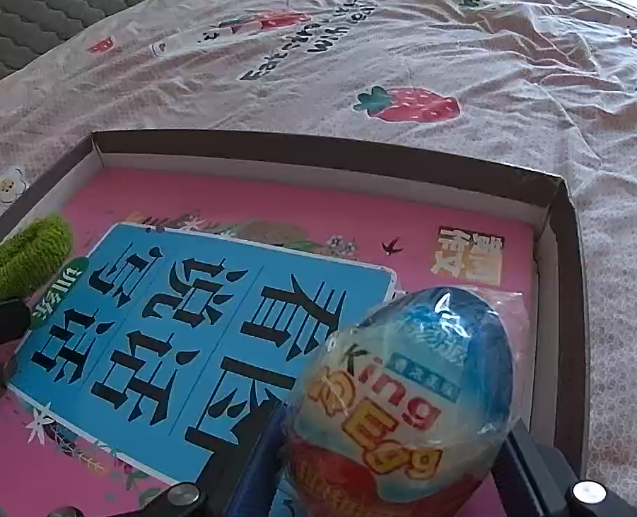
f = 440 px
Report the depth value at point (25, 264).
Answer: About 17 cm
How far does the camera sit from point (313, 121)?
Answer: About 30 cm
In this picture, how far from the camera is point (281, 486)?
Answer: About 12 cm
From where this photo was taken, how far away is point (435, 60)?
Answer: About 35 cm
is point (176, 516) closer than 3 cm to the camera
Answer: No
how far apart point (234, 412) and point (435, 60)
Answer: About 34 cm
